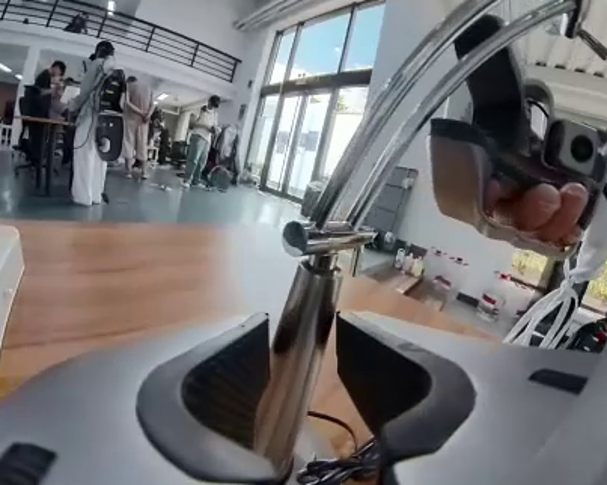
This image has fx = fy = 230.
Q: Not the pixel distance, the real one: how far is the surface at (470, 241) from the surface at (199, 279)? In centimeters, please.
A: Approx. 287 centimeters
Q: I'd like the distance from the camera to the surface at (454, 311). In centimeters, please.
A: Approx. 225 centimeters
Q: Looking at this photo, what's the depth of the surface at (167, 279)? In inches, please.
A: Approx. 17 inches
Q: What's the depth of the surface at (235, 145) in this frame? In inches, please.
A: Approx. 203 inches
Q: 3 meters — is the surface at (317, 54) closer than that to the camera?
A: No
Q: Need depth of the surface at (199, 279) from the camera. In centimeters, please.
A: Approx. 48 centimeters
